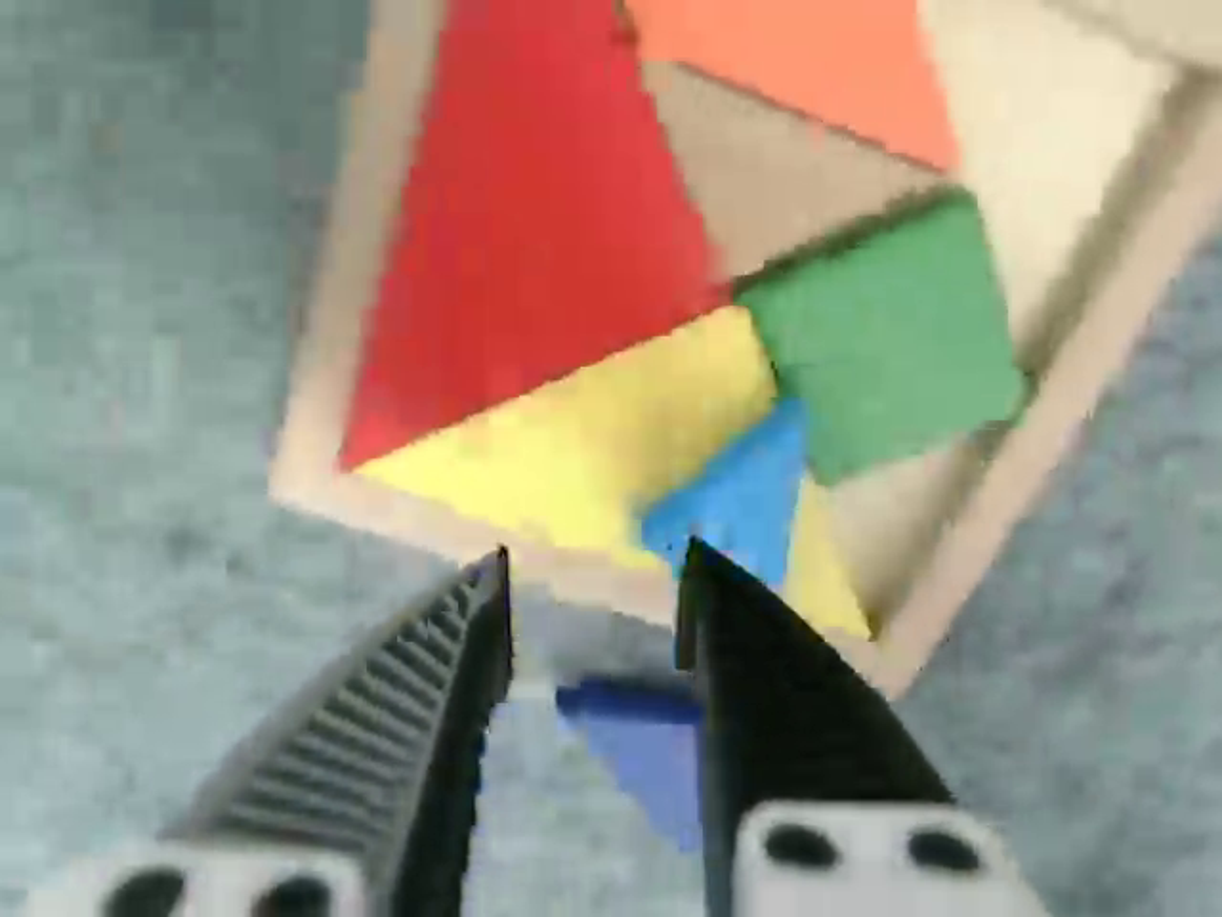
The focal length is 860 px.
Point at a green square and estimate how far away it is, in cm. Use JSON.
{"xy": [881, 325], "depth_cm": 13.1}
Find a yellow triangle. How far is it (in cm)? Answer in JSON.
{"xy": [562, 467], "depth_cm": 14.4}
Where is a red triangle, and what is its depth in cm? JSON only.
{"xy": [548, 247], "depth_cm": 12.8}
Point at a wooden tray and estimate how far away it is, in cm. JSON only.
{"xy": [1089, 138], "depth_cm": 12.9}
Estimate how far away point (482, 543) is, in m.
0.15
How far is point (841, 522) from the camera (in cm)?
15.6
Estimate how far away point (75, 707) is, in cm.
17.2
